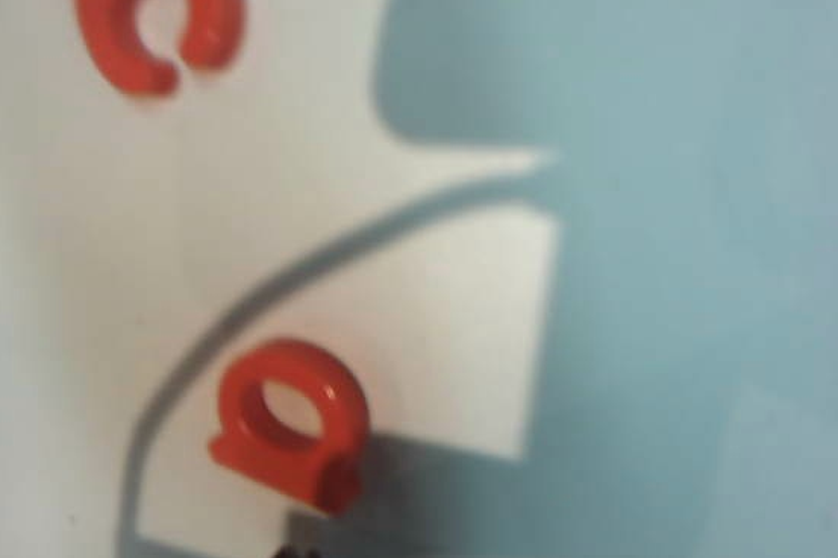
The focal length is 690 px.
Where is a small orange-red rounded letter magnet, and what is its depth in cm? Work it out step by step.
Position in the image: (311, 467)
Opposite edges: (220, 384), (362, 447)
Size in pixels = √((362 - 220)² + (447 - 384)²) = 155 px
Real size ≈ 2.3 cm
Distance from the camera = focal length · real size / size in pixels = 690 · 2.3 / 155 = 10.2 cm
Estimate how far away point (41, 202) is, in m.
0.115
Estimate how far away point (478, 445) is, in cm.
9.2
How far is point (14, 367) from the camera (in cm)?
12.6
